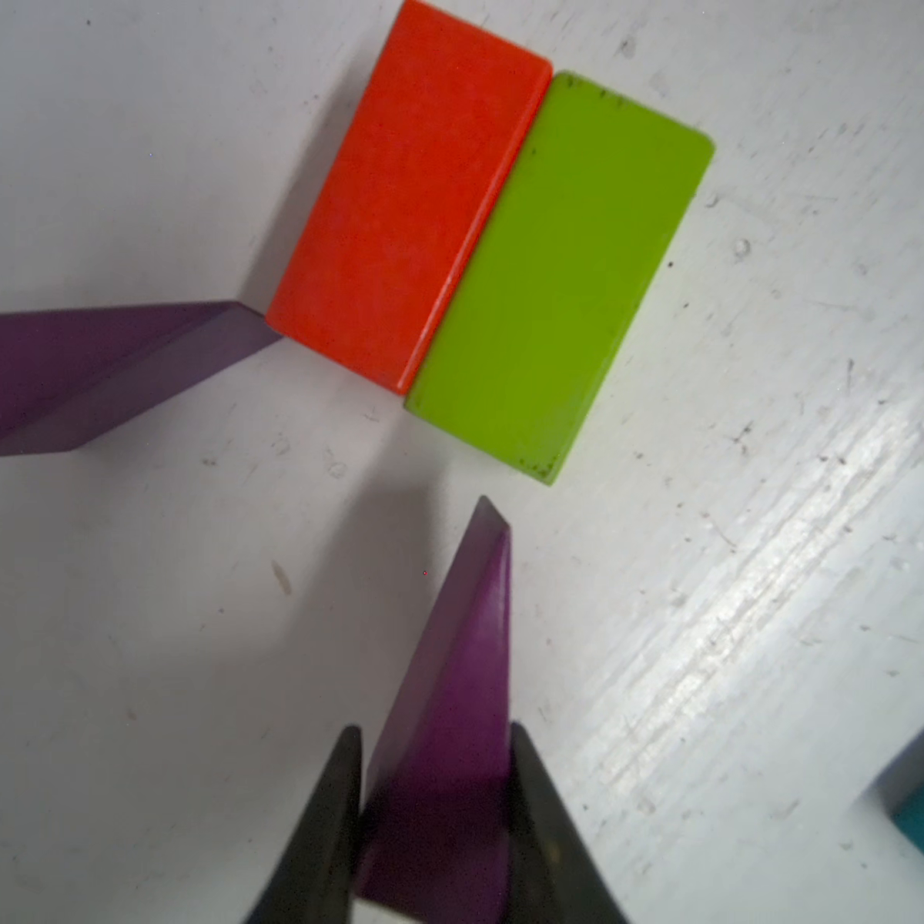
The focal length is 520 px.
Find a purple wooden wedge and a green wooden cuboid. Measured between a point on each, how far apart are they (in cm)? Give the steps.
Purple wooden wedge: pixel (56, 373), depth ~ 9.9 cm
Green wooden cuboid: pixel (610, 165), depth ~ 8.7 cm
Difference across the image ~ 10.6 cm
Depth difference = 9.9 - 8.7 = 1.2 cm
Total distance = sqrt(difference across the image**2 + depth difference**2) = sqrt(10.6**2 + 1.2**2) = 10.7 cm
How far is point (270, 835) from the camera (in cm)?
12.8
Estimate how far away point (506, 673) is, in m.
0.080
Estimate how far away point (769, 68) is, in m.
0.111
